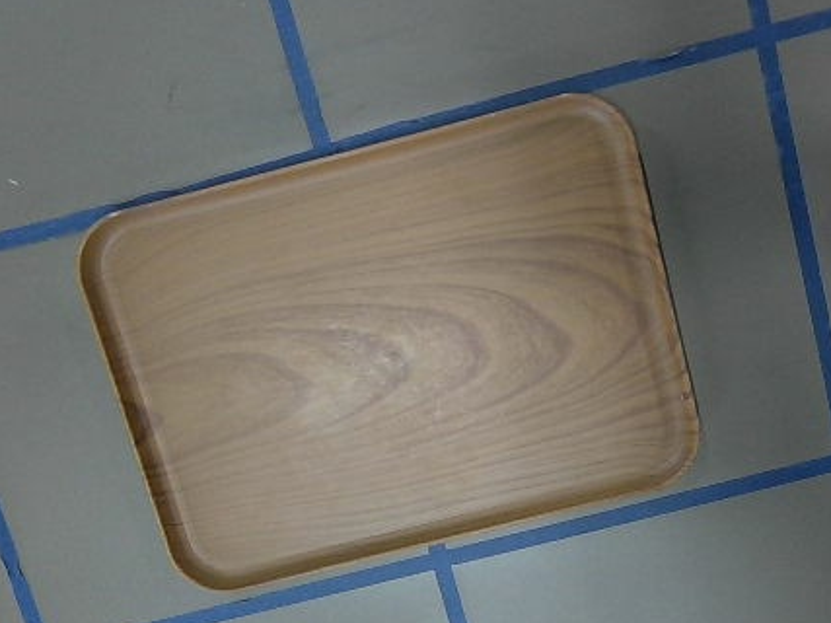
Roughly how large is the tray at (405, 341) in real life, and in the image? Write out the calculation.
True size ≈ 30.9 cm
Opposite edges: (126, 416), (663, 277)
Size in the image = √((663 - 126)² + (416 - 277)²) = 555 px
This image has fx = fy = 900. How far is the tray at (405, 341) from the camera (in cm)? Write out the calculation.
Distance from the camera = focal length · true size / size in the image = 900 · 30.9 / 555 = 50.1 cm
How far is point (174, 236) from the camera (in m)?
0.49
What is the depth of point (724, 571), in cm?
52.6
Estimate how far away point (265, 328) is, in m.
0.50
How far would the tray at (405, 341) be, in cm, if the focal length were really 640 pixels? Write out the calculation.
Distance from the camera = focal length · true size / size in the image = 640 · 30.9 / 555 = 35.6 cm
